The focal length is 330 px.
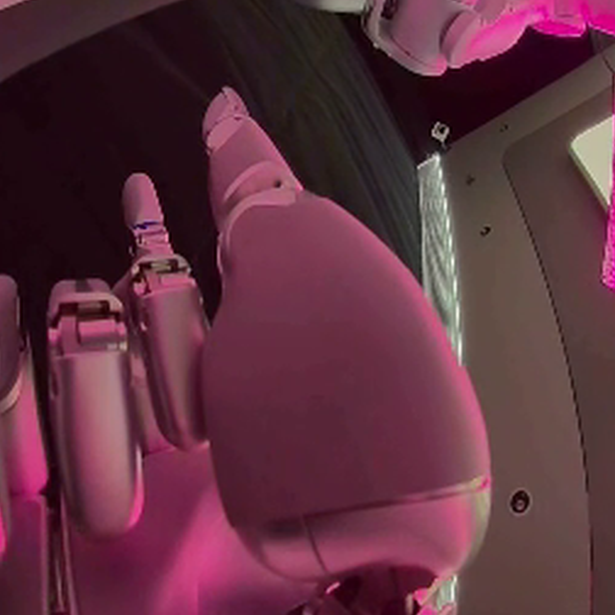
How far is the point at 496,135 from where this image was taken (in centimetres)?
223.7

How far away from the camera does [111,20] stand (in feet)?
0.904

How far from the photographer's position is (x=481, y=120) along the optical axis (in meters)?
2.379

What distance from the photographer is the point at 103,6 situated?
0.244 m

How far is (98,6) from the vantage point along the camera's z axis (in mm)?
238

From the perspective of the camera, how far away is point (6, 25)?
0.139m

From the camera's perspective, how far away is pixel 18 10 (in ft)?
0.461
